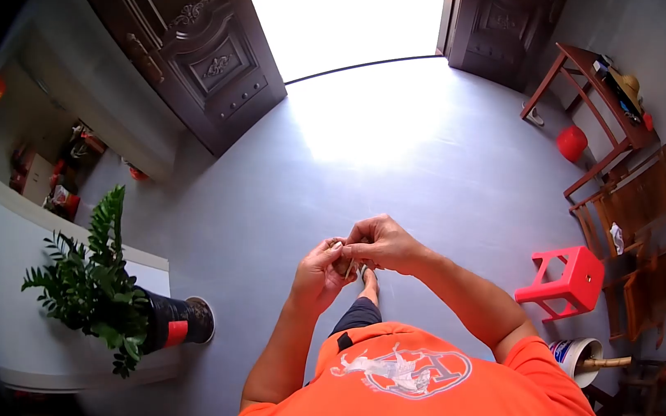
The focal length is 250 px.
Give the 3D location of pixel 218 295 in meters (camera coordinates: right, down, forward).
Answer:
(-0.759, 0.567, 1.467)

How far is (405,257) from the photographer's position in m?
0.35

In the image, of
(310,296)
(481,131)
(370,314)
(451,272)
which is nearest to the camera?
(451,272)

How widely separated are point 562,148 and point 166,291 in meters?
3.36

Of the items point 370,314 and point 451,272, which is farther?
point 370,314

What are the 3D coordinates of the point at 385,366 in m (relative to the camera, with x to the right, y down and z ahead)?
(0.073, 0.231, 0.311)

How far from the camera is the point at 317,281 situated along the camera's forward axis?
0.39 m

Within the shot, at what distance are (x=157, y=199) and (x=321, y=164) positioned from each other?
142.7 centimetres

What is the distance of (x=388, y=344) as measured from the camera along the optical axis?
38.2 cm

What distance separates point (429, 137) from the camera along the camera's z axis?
1591 mm

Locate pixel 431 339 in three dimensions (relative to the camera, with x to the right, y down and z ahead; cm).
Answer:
(17.5, 24.0, 38.9)

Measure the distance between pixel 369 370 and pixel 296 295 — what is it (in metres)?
0.16

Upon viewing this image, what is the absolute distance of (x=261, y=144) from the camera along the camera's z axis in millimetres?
1866

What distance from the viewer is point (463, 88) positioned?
163.9cm

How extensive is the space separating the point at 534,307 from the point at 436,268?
142.1cm

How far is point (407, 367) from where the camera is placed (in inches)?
11.96

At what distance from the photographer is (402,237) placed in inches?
14.45

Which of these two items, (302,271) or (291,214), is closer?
(302,271)

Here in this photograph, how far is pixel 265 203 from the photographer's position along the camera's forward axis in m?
1.69

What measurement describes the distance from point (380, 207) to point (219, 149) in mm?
1375

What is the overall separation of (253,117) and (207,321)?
5.033 feet

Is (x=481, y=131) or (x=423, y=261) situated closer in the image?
(x=423, y=261)

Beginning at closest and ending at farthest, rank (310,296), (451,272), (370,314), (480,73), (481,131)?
1. (451,272)
2. (310,296)
3. (370,314)
4. (481,131)
5. (480,73)
